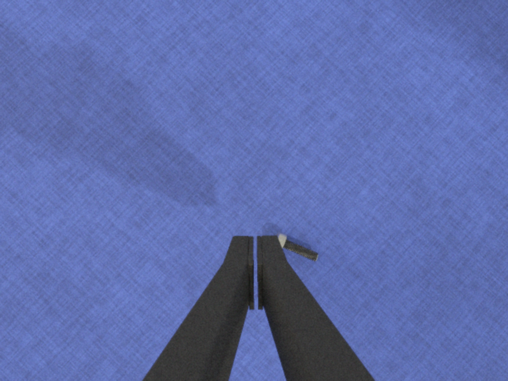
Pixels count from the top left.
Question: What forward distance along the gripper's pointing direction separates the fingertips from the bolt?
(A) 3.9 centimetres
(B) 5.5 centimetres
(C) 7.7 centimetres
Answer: A

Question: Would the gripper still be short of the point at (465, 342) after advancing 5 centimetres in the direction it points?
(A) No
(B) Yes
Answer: A

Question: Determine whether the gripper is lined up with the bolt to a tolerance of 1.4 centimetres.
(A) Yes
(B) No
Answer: B

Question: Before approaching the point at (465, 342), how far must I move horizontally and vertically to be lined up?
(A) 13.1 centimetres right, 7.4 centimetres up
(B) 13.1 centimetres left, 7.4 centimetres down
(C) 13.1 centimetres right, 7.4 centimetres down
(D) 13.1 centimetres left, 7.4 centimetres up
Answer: C

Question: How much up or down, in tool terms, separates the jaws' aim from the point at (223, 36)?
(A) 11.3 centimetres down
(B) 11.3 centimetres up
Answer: B

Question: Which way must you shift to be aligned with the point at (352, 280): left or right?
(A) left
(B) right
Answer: B

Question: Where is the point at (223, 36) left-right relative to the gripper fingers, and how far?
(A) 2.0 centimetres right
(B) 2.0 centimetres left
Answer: B

